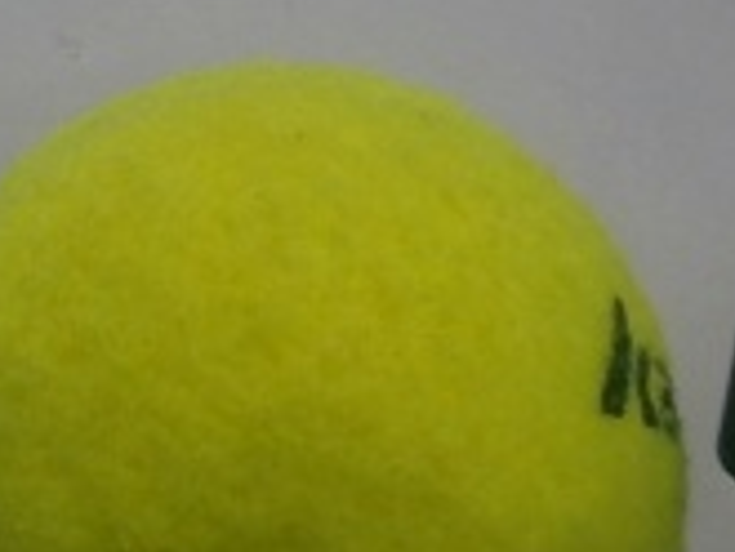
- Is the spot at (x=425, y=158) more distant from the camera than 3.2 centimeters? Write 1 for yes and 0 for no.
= 1
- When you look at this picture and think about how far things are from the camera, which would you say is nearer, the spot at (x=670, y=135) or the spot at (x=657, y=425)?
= spot at (x=657, y=425)
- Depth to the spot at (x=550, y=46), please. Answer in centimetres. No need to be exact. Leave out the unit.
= 17
